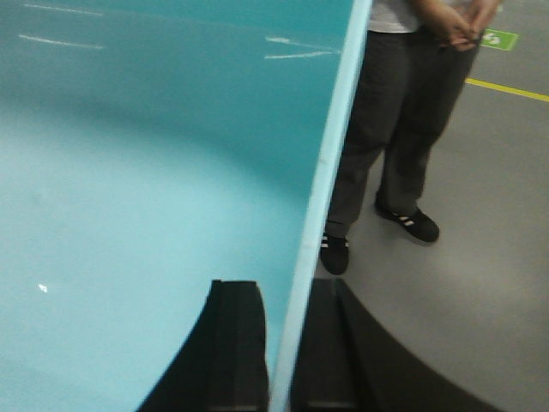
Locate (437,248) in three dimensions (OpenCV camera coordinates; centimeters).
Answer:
(58.6, 20.5, 151.9)

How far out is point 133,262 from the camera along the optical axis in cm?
21.8

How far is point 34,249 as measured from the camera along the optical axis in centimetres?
21.9

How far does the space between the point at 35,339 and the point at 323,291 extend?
0.18 meters

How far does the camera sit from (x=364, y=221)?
162.2 cm

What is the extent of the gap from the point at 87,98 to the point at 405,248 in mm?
1440

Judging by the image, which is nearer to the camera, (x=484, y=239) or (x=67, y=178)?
(x=67, y=178)

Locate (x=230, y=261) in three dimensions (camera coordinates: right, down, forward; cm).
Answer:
(-2.2, 3.6, 21.8)

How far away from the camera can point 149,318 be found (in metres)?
0.22

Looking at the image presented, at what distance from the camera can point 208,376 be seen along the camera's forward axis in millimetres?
76

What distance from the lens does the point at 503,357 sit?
1.24 meters

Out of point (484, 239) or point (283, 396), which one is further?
point (484, 239)

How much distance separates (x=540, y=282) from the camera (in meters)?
1.41

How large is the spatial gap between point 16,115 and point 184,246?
11.4 centimetres

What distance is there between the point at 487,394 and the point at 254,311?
1335 millimetres

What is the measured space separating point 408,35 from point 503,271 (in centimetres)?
93.7

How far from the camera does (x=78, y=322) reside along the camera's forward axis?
0.22 metres

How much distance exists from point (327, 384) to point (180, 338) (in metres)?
0.15

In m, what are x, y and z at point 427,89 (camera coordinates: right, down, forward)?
(0.380, -0.249, 1.045)

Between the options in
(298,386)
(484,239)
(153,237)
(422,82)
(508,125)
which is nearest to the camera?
(298,386)

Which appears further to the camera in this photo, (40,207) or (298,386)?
(40,207)

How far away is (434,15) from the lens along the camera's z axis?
0.85m

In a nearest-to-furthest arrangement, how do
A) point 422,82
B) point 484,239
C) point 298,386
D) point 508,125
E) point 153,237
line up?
point 298,386
point 153,237
point 422,82
point 484,239
point 508,125
